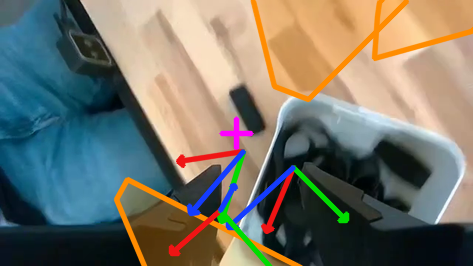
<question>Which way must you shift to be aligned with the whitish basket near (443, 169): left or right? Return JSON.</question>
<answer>{"value": "right"}</answer>
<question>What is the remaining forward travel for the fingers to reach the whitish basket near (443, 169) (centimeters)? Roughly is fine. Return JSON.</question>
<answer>{"value_cm": 6}</answer>
